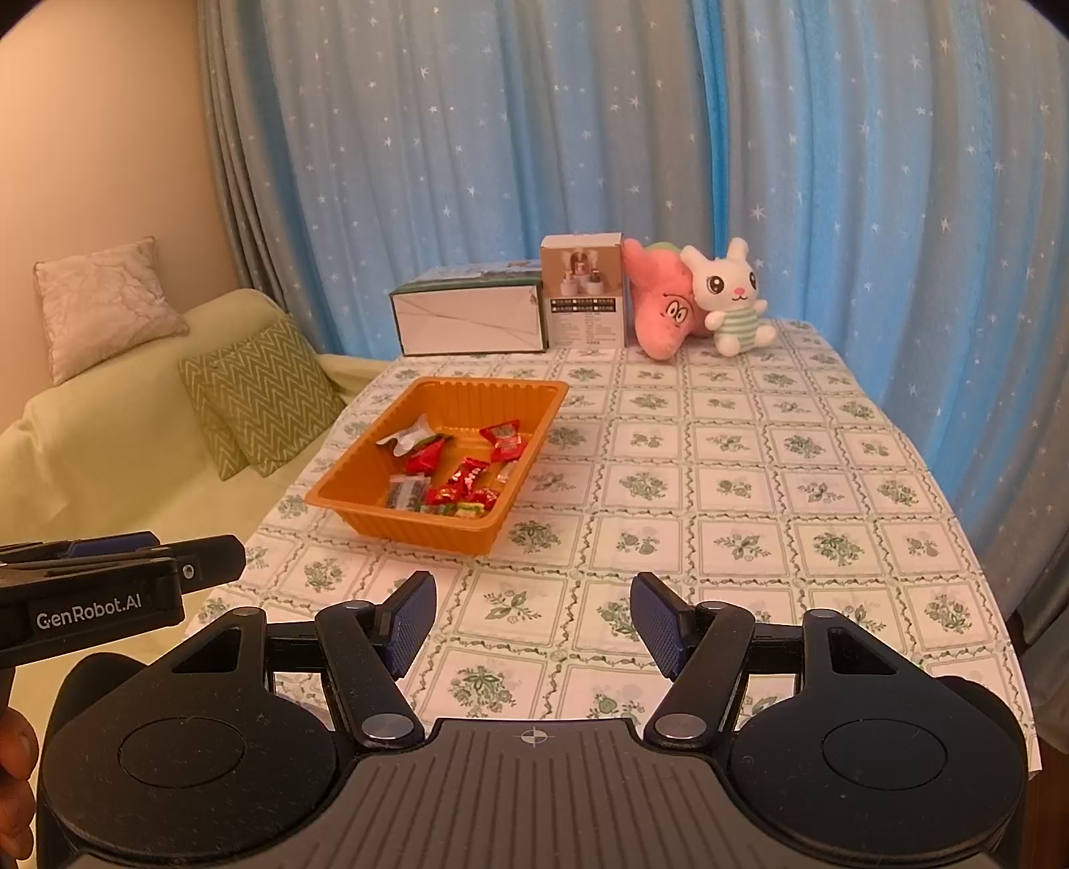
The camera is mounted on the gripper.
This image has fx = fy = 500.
If this photo were flipped top-to-bottom, on which side would the white bunny plush at x=732, y=298 appear, left or right? Format: JSON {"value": "right"}
Would rotating the camera to the right push the green floral checked cloth at x=769, y=509 further from the centre of view? Format: JSON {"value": "no"}
